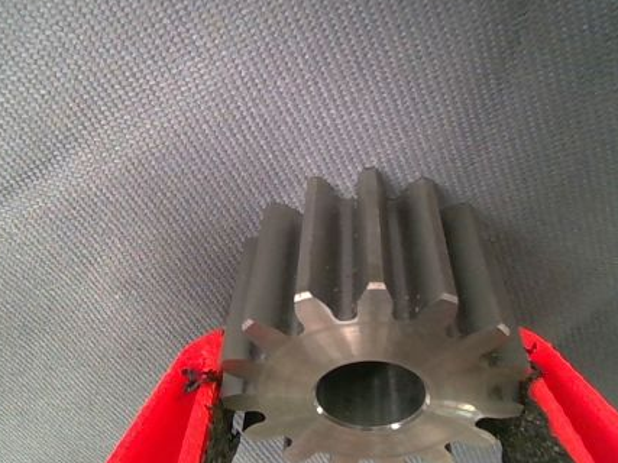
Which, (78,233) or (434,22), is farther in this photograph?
(78,233)

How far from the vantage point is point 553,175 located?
0.272ft

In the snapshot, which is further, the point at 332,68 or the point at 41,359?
the point at 41,359

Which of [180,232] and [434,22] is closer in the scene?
[434,22]

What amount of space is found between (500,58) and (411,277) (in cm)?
3.1

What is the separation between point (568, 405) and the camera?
0.074 metres

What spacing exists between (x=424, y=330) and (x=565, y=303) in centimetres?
4.0

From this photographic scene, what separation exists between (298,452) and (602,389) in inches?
2.60

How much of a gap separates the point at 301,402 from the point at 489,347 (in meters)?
0.027

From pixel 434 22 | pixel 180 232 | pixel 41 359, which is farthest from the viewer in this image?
pixel 41 359

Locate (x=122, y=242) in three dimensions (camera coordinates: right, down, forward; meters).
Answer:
(-0.031, 0.002, 0.093)

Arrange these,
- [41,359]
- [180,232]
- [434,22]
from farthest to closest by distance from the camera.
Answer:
[41,359]
[180,232]
[434,22]

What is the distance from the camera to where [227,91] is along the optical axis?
7.7 centimetres

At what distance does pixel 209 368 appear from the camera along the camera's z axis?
0.085 meters

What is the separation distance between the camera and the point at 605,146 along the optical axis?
0.080 meters

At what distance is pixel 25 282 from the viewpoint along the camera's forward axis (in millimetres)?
99

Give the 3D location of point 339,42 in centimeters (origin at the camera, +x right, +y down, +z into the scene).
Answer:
(0.4, -2.5, 7.2)

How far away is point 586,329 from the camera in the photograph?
0.102m

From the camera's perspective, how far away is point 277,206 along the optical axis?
0.088 meters

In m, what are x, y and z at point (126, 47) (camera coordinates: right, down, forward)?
(-0.024, -0.025, 0.073)

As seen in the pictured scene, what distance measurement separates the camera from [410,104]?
7.7 cm

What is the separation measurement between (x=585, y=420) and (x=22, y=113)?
87 millimetres

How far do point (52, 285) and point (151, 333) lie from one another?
0.065ft
